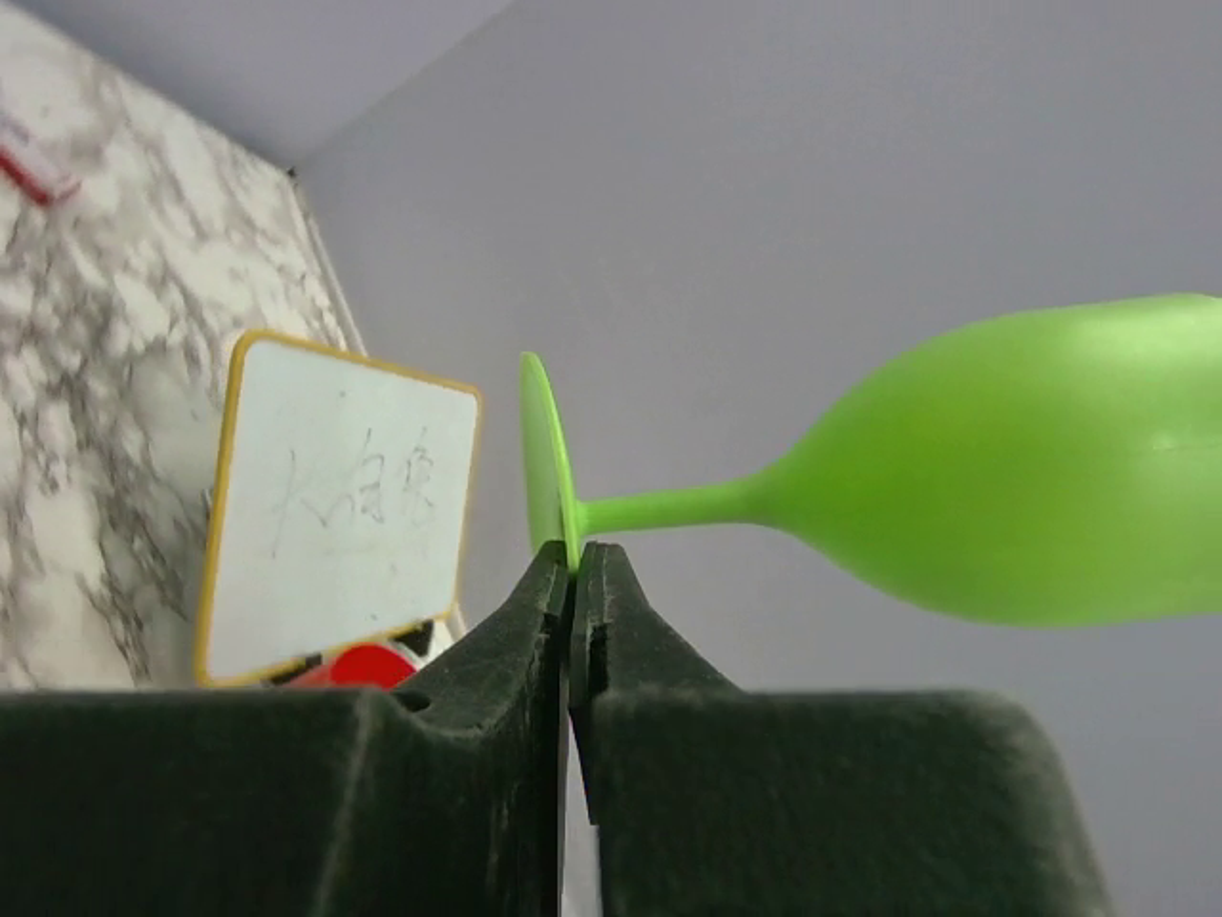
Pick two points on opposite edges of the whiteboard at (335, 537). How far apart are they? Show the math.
True size: about 20.6 cm
Edge pixels: (320, 652), (360, 357)
Apparent size = sqrt((360 - 320)^2 + (652 - 357)^2) = 298 px
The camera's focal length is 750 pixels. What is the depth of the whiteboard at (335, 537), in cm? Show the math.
Distance from the camera = focal length * true size / apparent size = 750 * 20.6 / 298 = 51.8 cm
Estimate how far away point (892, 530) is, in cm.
16.1
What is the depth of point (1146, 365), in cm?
15.0
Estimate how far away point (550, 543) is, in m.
0.14
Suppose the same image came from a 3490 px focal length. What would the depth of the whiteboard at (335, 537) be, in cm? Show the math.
Distance from the camera = focal length * true size / apparent size = 3490 * 20.6 / 298 = 241.3 cm
